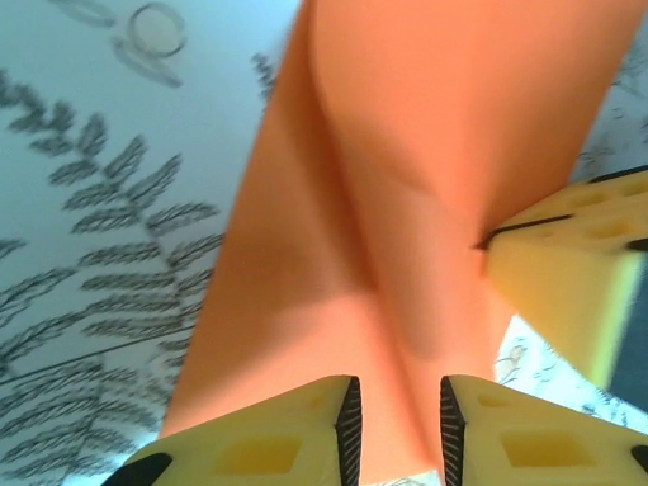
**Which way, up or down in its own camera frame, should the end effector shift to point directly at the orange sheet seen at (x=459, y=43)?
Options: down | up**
up

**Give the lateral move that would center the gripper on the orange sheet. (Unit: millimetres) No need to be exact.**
13 millimeters right

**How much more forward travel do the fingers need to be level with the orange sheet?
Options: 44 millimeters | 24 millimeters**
44 millimeters

